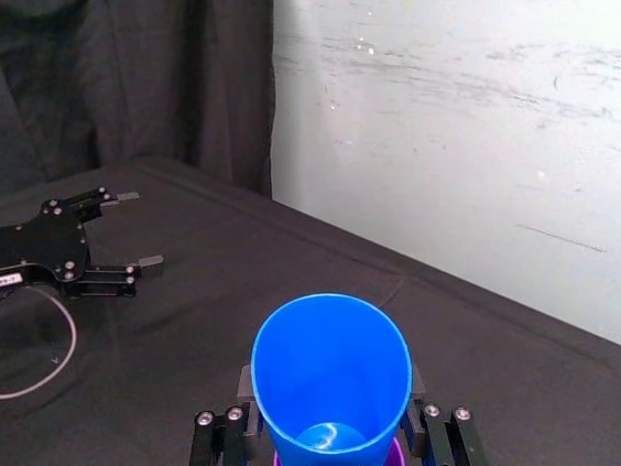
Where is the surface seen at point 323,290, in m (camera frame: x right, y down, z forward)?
(0.013, 0.063, 0.474)

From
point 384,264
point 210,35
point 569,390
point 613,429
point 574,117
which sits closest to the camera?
point 613,429

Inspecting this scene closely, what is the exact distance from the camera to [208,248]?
0.545 m

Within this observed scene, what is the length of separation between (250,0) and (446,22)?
0.324m

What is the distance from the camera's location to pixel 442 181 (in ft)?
2.472

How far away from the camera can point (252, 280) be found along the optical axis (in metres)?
0.488

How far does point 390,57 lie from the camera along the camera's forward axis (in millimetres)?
738

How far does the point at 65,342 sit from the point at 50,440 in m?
0.108

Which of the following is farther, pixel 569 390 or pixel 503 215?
pixel 503 215

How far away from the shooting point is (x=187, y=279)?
49.0cm

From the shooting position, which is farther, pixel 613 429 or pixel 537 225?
pixel 537 225

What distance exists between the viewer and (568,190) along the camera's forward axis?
24.45 inches

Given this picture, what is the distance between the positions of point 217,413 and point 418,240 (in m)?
0.584

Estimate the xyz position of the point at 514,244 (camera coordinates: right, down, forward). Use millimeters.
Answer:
(329, 18, 703)

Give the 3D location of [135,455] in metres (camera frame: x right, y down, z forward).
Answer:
(-0.127, 0.162, 0.306)

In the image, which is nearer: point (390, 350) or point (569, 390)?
point (390, 350)

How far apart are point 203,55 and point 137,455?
704 millimetres

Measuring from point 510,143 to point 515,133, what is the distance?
17 millimetres

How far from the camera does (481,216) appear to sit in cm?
72.7

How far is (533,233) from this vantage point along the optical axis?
67.7cm

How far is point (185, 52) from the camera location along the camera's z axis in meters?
0.779

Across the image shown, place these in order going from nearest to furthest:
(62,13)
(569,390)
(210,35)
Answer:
(569,390)
(62,13)
(210,35)

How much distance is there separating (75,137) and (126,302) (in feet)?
1.404
